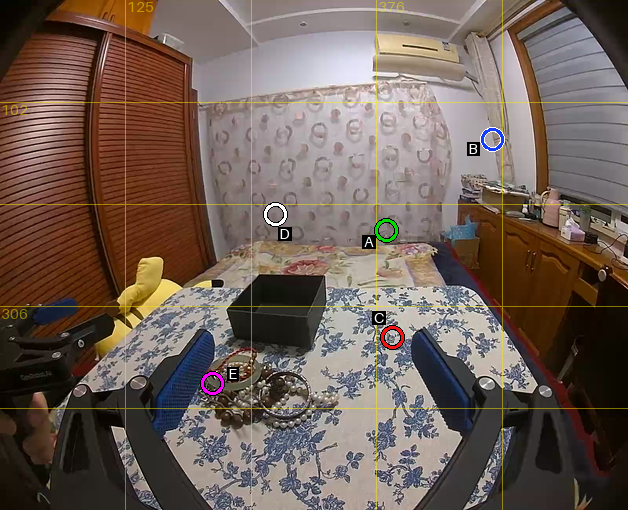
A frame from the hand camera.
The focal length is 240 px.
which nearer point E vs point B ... Point E.
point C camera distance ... 339 mm.
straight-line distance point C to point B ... 2495 mm.
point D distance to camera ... 2279 mm.
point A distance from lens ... 2196 mm.
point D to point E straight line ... 2134 mm.
